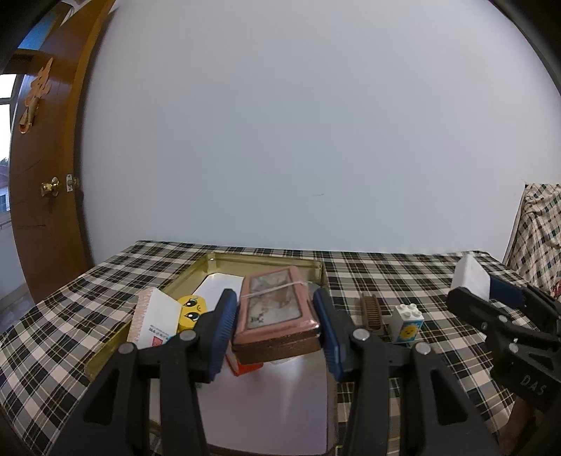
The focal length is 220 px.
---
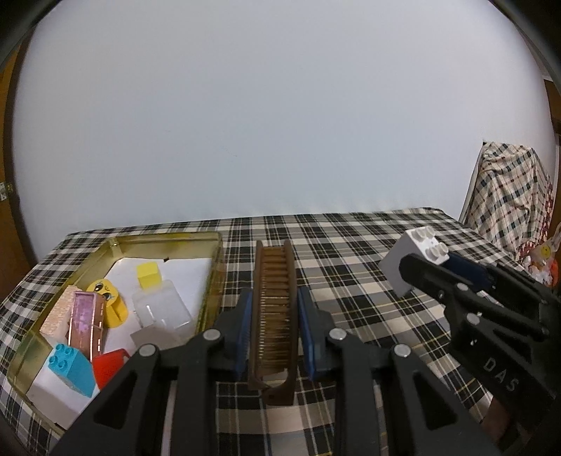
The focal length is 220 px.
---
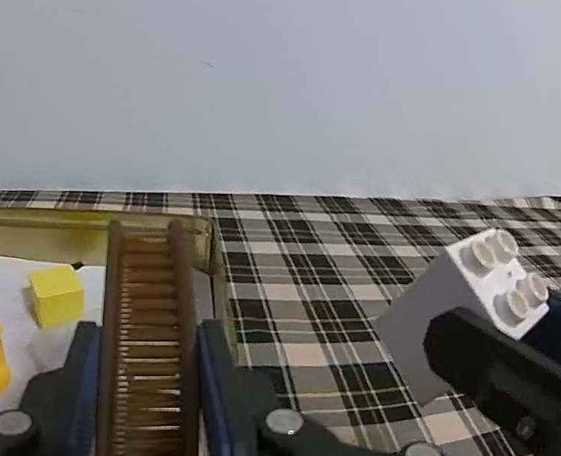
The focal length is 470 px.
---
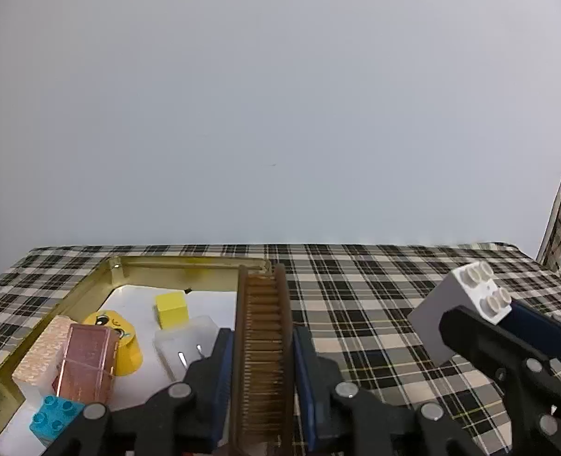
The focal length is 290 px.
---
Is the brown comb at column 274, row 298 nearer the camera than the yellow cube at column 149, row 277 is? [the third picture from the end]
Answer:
yes
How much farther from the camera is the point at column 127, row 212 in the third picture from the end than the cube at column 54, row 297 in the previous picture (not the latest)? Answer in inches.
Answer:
7.4 inches
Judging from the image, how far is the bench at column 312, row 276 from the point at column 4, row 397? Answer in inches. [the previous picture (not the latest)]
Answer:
about 9.3 inches
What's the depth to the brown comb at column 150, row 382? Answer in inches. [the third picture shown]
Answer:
about 4.0 inches
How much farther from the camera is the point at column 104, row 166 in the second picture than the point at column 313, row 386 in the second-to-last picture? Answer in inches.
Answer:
4.6 inches
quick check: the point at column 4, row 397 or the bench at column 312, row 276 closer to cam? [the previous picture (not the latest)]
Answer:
the point at column 4, row 397
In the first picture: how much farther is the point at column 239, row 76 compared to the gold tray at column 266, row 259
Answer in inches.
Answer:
about 2.2 inches
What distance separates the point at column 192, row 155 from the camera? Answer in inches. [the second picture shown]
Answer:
about 15.4 inches
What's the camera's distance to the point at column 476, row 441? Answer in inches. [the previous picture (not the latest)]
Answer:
about 8.5 inches
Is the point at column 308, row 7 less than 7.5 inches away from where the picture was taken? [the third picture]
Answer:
no
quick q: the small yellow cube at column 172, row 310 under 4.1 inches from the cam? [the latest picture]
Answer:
no
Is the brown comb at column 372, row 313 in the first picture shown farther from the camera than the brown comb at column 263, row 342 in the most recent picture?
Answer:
yes
